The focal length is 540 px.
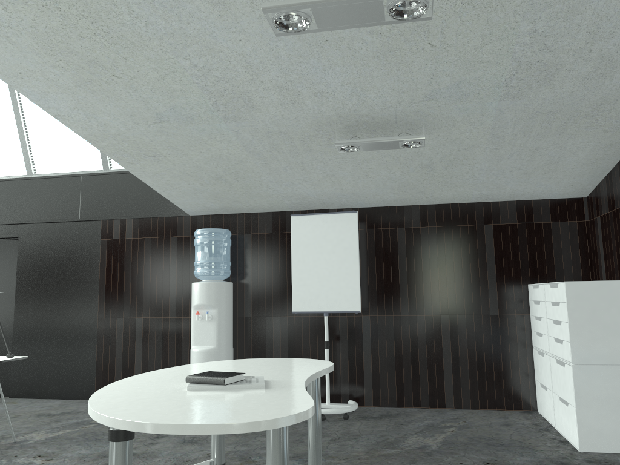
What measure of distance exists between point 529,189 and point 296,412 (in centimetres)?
399

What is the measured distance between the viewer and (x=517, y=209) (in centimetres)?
523

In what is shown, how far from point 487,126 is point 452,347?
2.35 m

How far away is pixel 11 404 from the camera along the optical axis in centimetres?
573

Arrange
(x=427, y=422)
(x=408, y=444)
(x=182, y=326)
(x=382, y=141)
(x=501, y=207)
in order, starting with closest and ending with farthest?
1. (x=382, y=141)
2. (x=408, y=444)
3. (x=427, y=422)
4. (x=501, y=207)
5. (x=182, y=326)

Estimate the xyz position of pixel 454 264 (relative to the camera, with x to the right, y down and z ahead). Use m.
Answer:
(1.42, 0.31, 5.28)

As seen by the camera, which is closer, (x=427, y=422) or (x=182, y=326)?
(x=427, y=422)

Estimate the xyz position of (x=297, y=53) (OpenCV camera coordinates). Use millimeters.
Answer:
(-69, -988, 2964)

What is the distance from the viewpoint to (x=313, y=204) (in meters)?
5.47

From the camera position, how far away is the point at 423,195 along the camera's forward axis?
5.14m

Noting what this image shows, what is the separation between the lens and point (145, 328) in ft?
19.1

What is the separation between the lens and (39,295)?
6.13m

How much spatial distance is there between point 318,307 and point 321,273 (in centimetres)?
32

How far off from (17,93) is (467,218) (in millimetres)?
5211

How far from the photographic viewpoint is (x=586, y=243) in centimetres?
507

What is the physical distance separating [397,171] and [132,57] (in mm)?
2367

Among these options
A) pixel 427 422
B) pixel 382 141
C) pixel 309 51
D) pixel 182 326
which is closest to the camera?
pixel 309 51

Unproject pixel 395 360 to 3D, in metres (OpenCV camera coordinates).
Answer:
(0.84, 1.26, 5.29)

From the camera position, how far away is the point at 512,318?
5115mm

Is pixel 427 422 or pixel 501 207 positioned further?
pixel 501 207

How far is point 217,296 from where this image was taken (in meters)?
5.24

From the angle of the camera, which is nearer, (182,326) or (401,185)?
(401,185)

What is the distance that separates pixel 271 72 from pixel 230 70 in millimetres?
239
